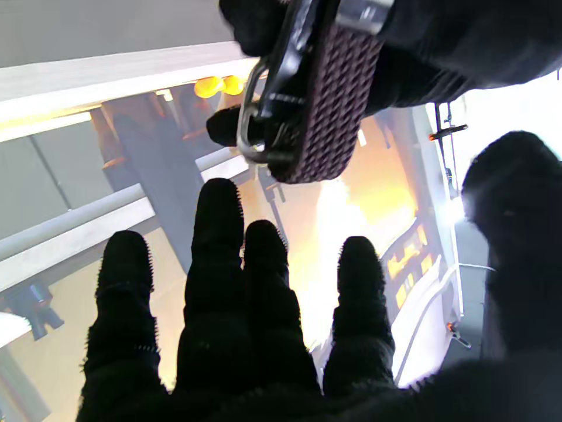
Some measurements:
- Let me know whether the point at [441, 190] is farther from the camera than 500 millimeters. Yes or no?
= yes
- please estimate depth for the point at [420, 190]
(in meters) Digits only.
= 1.041
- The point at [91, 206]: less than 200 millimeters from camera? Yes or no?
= no
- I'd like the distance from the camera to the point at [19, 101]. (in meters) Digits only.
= 0.313
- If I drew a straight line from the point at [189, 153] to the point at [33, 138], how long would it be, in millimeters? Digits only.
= 184
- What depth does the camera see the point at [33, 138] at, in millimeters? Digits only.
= 321
